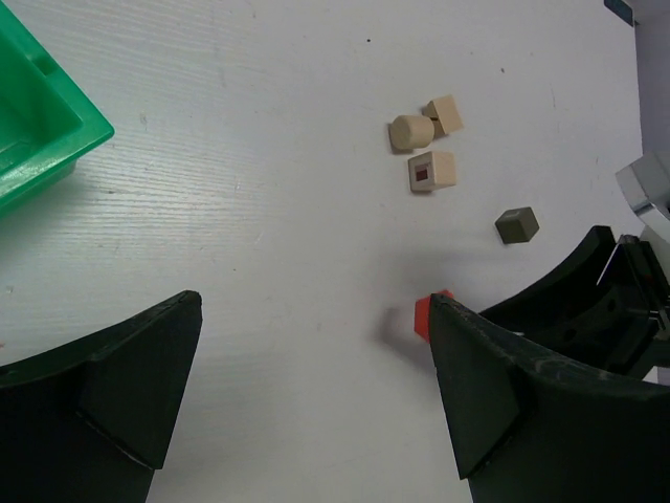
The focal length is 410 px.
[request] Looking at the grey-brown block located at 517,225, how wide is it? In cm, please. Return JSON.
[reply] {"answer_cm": 4.0}
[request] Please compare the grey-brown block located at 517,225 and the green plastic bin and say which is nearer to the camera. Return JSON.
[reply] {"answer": "green plastic bin"}
